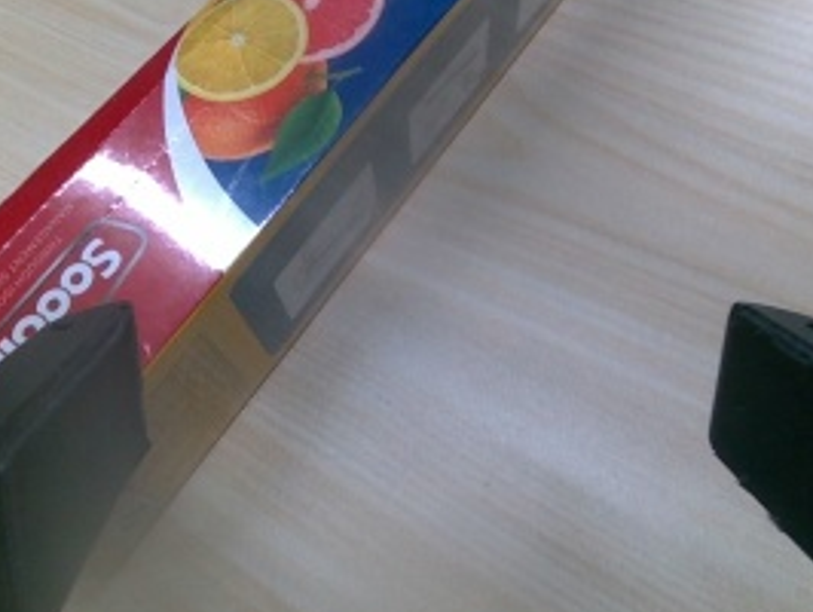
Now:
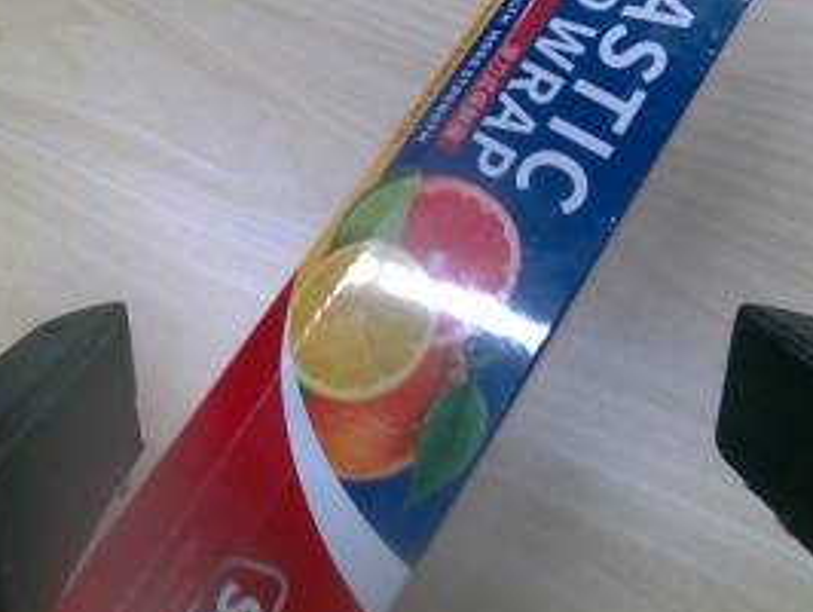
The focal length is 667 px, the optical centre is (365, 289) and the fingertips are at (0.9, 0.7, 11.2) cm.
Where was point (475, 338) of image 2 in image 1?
[337, 58]
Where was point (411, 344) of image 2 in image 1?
[281, 60]
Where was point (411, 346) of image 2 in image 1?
[281, 62]
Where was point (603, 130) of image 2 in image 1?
out of view
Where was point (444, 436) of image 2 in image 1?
[302, 128]
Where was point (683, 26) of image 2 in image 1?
out of view
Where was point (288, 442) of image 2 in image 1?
[163, 129]
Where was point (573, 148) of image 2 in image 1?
out of view
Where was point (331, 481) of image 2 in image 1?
[197, 160]
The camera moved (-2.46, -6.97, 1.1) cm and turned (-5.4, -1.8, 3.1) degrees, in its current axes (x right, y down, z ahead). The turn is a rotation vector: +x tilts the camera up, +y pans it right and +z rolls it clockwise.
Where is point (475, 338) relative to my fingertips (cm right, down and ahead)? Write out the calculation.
Same point in image 1: (337, 58)
Lens distortion: small
Without the rotation = (337, 58) rotated by (5.4, 1.8, -3.1) degrees = (343, -13)
Disparity in y = -13 - 338 = -351 px
Pixels from centre = -13 - 289 = -302 px
Depth = (focal length · move down - pixels from centre · move ahead) / disparity = (667 · (-6.97) - (-302) · 1.1) / (-351) = (-4648.99 - (-332.2)) / (-351) = -4316.79 / (-351) = 12.3 cm
Right of the camera = (x - centre x) · depth / focal length = (475 - 365) · 12.3 / 667 = 2.0 cm
Down from the camera = (y - centre y) · depth / focal length = (338 - 289) · 12.3 / 667 = 0.9 cm
Offset = (right, down, depth) - fingertips = (2.0, 0.9, 12.3) - (0.9, 0.7, 11.2) = (1.1, 0.2, 1.1) cm
Between the fingers? maybe
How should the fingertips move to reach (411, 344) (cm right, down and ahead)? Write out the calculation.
Same point in image 1: (281, 60)
Lens distortion: small
Without the rotation = (281, 60) rotated by (5.4, 1.8, -3.1) degrees = (285, -7)
Disparity in y = -7 - 344 = -351 px
Pixels from centre = -7 - 289 = -296 px
Depth = (focal length · move down - pixels from centre · move ahead) / disparity = (667 · (-6.97) - (-296) · 1.1) / (-351) = (-4648.99 - (-325.6)) / (-351) = -4323.39 / (-351) = 12.3 cm
Right of the camera = (x - centre x) · depth / focal length = (411 - 365) · 12.3 / 667 = 0.8 cm
Down from the camera = (y - centre y) · depth / focal length = (344 - 289) · 12.3 / 667 = 1.0 cm
Offset = (right, down, depth) - fingertips = (0.8, 1.0, 12.3) - (0.9, 0.7, 11.2) = (-0.1, 0.3, 1.1) cm
Between the fingers? maybe
